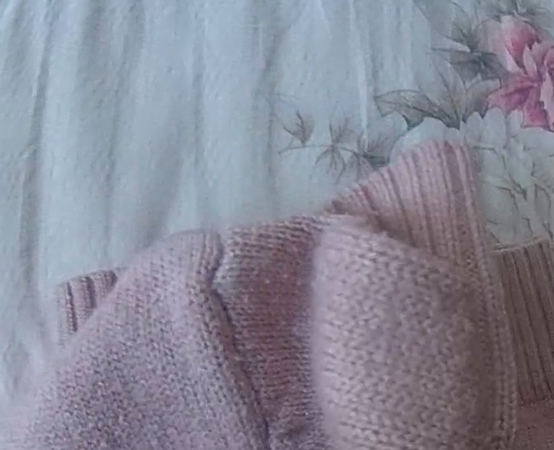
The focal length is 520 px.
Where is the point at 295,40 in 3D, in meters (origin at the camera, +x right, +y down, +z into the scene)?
(0.006, -0.109, 0.291)

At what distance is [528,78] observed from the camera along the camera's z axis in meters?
0.303

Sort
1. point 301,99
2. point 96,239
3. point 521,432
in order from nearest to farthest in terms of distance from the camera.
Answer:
point 521,432, point 96,239, point 301,99

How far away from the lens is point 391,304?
0.353 ft

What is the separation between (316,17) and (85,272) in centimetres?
19.4

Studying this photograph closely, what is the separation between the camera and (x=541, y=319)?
0.223 meters

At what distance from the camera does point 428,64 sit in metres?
0.296

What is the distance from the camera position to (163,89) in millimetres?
274

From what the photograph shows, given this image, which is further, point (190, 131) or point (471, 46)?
point (471, 46)

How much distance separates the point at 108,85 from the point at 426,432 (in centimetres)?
25.0

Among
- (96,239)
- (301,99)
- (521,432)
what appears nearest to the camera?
(521,432)

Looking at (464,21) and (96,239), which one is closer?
(96,239)

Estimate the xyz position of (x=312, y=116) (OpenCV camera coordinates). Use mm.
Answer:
(17, -60, 278)

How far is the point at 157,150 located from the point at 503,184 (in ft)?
0.638

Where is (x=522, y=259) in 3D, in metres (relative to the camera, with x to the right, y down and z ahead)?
(0.120, 0.015, 0.230)

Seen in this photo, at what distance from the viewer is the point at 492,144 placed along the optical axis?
28.5 cm

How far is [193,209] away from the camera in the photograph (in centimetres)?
25.6

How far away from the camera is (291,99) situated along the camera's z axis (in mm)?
280

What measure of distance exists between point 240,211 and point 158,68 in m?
0.099

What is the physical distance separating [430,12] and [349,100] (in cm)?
9.5

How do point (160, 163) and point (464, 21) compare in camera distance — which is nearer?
point (160, 163)

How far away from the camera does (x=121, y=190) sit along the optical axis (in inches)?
10.08

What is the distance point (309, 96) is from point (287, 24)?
52mm
